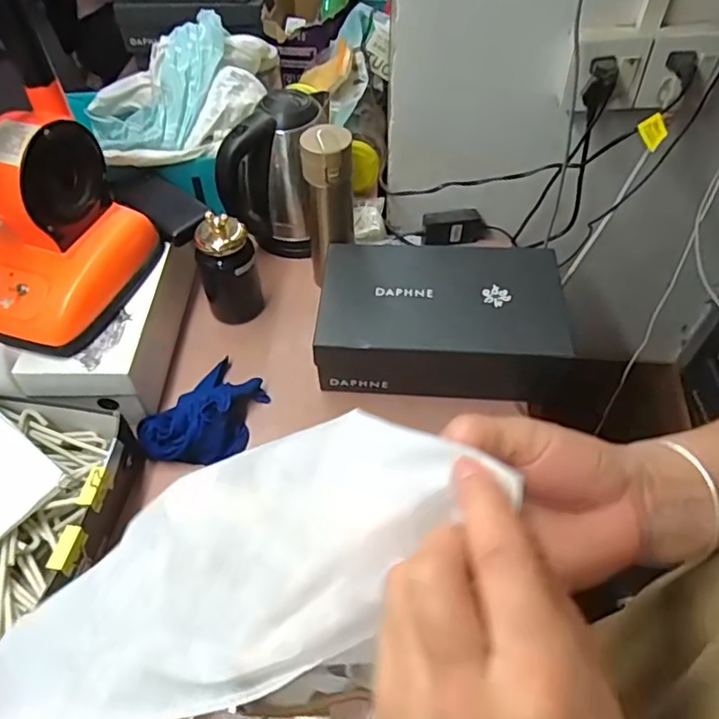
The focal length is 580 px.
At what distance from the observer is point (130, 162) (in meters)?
0.807

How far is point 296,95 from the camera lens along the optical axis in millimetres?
774

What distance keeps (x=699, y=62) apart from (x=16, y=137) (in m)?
0.760

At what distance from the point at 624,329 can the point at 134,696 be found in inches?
39.87

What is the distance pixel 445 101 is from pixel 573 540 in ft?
2.098

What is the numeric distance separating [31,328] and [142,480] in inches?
8.55

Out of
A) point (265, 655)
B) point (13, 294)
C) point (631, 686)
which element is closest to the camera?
point (265, 655)

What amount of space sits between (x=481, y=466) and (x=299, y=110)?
2.216ft

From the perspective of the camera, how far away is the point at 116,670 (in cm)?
27.6

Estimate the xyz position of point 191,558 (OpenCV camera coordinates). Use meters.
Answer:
(-0.082, 0.097, 0.287)

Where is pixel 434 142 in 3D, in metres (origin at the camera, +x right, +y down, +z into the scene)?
(0.100, -0.293, 0.778)

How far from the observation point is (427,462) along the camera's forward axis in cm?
23.5

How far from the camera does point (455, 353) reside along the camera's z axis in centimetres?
68.0

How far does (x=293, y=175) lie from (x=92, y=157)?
282mm

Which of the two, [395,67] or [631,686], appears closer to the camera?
[631,686]

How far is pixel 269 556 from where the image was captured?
0.848 ft

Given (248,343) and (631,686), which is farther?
(248,343)

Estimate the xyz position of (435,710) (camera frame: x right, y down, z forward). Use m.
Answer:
(0.022, 0.104, 0.180)

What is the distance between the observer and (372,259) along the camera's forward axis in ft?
2.491

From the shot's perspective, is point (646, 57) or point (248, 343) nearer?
point (646, 57)

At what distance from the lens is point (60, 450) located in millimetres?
650

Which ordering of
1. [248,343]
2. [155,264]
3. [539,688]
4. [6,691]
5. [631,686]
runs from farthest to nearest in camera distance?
[248,343] → [155,264] → [631,686] → [6,691] → [539,688]

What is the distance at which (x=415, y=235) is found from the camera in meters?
0.909
